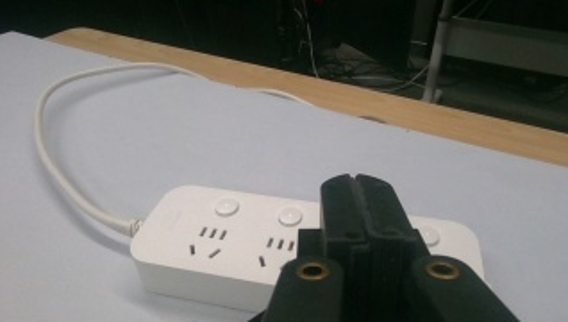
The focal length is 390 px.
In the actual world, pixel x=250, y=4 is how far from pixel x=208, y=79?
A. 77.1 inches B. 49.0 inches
B
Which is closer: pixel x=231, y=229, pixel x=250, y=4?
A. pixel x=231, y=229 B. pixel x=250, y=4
A
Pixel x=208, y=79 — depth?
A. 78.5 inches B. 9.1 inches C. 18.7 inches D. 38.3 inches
C
